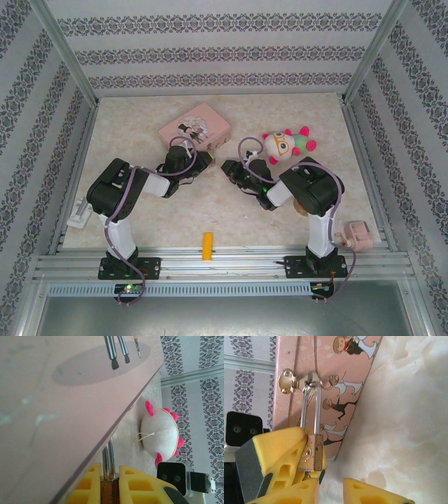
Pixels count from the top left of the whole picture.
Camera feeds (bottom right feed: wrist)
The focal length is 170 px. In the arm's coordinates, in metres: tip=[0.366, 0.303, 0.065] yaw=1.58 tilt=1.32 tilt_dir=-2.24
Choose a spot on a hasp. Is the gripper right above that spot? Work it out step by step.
Hasp: pixel (286, 381)
Going straight down, the gripper lands at: (406, 481)
Gap right in the image: about -0.043 m
Gap up in the image: about 0.079 m
Image right, in the arm's axes = (cos(yaw), sin(yaw)) = (cos(1.58), sin(1.58)) = (-0.009, 1.000)
Image up, in the arm's axes = (-sin(yaw), cos(yaw)) = (-1.000, -0.009)
Move = gap right * image right + gap up * image up = -0.043 * (-0.009, 1.000) + 0.079 * (-1.000, -0.009) = (-0.079, -0.044) m
New position = tip + move = (0.366, 0.303) + (-0.079, -0.044) = (0.287, 0.259) m
Distance to move = sqrt((-0.079)^2 + (-0.044)^2) = 0.090 m
Lined up (within 0.02 m)? 0.090 >= 0.02, so no
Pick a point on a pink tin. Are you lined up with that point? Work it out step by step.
Pink tin: pixel (297, 345)
Going straight down, the gripper lands at: (406, 481)
Gap right in the image: about -0.024 m
Gap up in the image: about 0.101 m
Image right, in the arm's axes = (cos(yaw), sin(yaw)) = (cos(1.58), sin(1.58)) = (-0.009, 1.000)
Image up, in the arm's axes = (-sin(yaw), cos(yaw)) = (-1.000, -0.009)
Move = gap right * image right + gap up * image up = -0.024 * (-0.009, 1.000) + 0.101 * (-1.000, -0.009) = (-0.101, -0.025) m
New position = tip + move = (0.366, 0.303) + (-0.101, -0.025) = (0.265, 0.278) m
Distance to move = sqrt((-0.101)^2 + (-0.025)^2) = 0.104 m
Lined up (within 0.02 m)? 0.104 >= 0.02, so no
